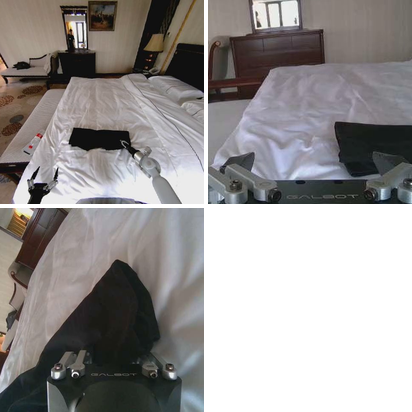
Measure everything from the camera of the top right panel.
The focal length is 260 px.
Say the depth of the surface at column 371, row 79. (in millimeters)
1219 millimeters
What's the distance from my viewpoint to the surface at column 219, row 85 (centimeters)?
179.8 centimeters
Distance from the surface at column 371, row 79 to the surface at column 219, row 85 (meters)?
1.087 meters
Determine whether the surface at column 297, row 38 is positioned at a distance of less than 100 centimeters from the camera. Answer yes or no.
no
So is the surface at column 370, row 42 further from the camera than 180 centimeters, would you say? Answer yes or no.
yes
